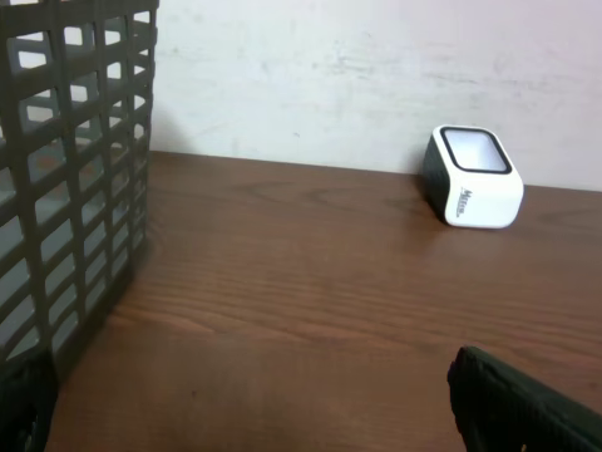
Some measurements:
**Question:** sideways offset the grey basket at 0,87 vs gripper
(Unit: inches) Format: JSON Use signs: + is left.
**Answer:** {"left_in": 3.6}

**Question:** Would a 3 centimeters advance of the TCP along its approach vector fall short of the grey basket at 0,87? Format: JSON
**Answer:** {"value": true}

